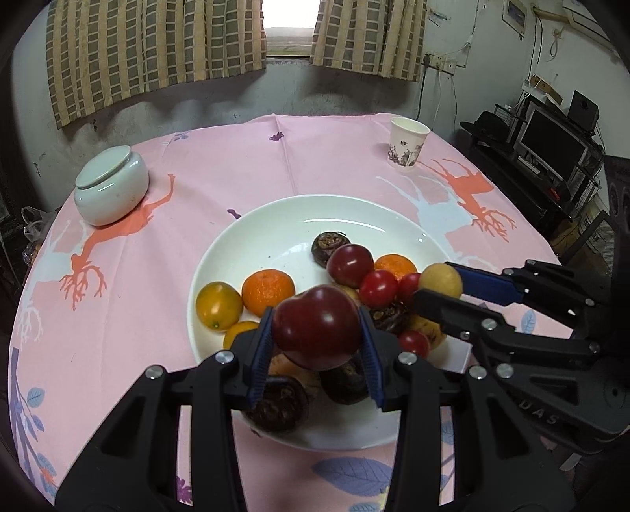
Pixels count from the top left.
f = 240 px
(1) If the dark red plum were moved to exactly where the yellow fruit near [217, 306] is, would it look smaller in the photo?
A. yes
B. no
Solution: A
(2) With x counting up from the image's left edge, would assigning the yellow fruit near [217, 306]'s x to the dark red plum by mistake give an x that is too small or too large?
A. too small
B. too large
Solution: A
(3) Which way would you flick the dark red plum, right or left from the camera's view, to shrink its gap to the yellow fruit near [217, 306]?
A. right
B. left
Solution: B
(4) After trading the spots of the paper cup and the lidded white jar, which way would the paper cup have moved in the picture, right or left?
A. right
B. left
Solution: B
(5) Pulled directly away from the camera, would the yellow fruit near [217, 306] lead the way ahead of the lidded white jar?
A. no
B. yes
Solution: A
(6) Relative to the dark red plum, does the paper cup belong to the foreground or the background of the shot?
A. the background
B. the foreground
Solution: A
